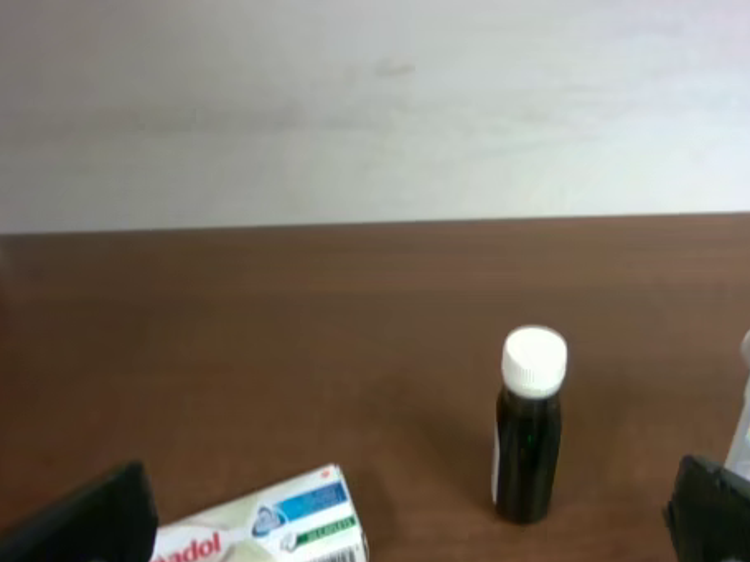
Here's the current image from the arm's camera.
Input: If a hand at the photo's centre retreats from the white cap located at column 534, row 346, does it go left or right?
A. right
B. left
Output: B.
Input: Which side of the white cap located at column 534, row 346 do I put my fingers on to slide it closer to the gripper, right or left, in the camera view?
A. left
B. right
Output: B.
